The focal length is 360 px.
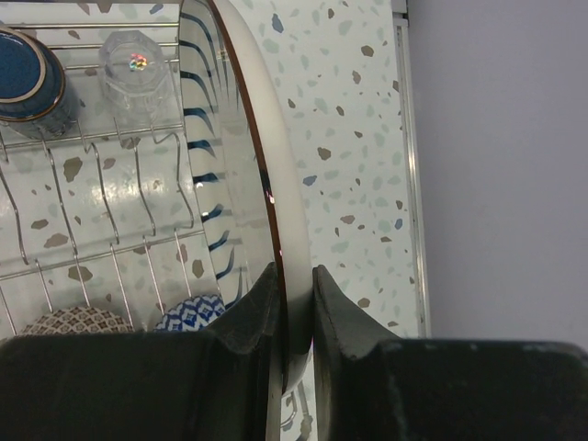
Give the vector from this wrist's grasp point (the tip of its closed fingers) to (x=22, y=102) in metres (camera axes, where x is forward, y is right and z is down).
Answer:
(0.090, -0.186, -0.101)

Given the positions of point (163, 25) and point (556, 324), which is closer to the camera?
point (163, 25)

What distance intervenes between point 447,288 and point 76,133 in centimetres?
50.6

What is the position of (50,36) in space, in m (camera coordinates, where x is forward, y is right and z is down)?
(0.331, -0.232, -0.176)

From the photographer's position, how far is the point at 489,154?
0.441 metres

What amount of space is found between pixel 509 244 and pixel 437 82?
23.9 cm

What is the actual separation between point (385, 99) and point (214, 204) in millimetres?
317

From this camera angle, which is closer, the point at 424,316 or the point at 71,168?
the point at 71,168

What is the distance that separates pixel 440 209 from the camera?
52.4 centimetres

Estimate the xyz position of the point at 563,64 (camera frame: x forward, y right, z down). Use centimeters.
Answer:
(35.2, 25.8, -15.9)

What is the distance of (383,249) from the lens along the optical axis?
0.492 metres

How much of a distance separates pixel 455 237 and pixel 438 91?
205 mm

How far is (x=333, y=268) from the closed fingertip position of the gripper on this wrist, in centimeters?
31.8

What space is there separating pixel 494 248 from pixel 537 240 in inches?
2.23

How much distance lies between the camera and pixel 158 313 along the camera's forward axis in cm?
38.2

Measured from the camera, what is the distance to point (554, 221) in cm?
38.1

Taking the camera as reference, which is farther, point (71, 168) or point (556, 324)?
point (556, 324)

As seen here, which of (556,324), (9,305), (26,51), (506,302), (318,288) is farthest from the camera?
(506,302)

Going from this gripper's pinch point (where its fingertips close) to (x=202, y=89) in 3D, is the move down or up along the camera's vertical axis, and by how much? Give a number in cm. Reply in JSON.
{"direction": "up", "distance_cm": 10.2}

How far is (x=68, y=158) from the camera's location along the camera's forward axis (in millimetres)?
342

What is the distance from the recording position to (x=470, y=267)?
0.491m

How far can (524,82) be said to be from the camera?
0.389 meters

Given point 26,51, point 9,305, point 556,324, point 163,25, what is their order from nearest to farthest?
1. point 26,51
2. point 9,305
3. point 163,25
4. point 556,324

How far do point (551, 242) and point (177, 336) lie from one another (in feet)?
1.482

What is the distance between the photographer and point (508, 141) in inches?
16.33

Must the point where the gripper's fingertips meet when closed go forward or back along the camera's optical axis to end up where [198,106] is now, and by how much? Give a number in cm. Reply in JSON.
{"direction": "forward", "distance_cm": 8.7}

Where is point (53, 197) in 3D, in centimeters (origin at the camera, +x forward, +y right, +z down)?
(34.0, -23.5, -2.7)
